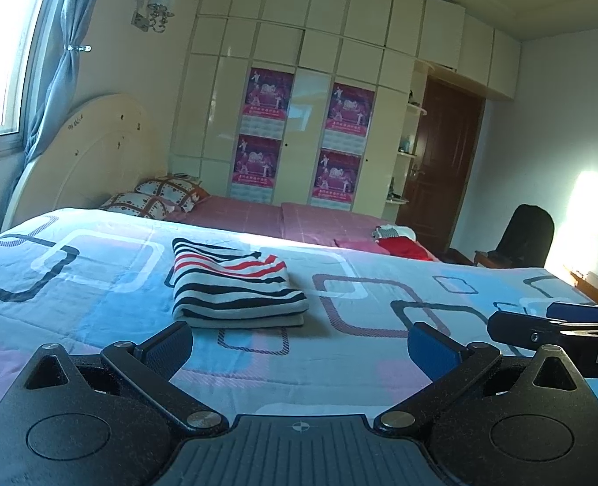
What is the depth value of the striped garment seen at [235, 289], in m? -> approx. 0.56 metres
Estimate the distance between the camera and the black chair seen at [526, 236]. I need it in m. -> approx. 2.60 metres
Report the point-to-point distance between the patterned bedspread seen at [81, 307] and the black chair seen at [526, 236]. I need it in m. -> approx. 3.31 metres
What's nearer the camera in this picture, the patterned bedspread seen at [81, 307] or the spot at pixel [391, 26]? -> the patterned bedspread seen at [81, 307]
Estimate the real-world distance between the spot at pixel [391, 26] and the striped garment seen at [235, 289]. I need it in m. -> approx. 3.10 metres
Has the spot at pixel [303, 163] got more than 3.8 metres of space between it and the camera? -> nope
